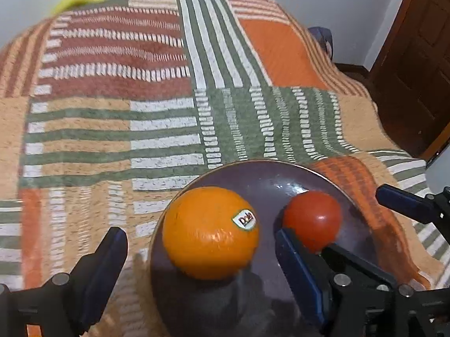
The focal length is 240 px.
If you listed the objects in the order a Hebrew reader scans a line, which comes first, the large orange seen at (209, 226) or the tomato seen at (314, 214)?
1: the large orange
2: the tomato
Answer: 2
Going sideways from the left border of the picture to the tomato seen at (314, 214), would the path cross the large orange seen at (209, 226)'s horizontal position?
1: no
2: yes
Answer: 2
